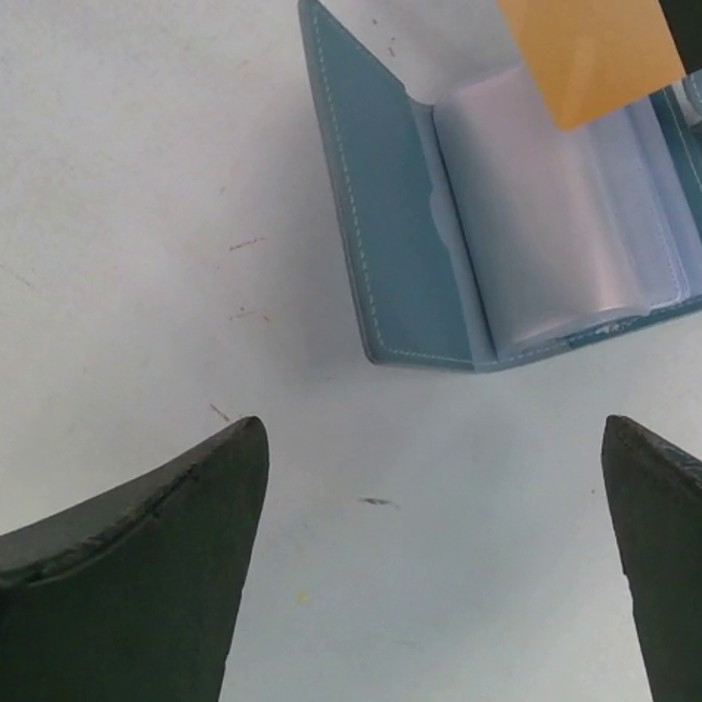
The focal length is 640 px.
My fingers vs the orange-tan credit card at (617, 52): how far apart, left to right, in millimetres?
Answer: right: 46 millimetres
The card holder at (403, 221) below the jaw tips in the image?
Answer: no
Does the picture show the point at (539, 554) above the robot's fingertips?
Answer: no
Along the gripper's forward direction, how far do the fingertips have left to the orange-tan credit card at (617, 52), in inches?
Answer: 3.1 inches
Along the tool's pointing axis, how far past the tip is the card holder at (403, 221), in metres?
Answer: 0.067 metres
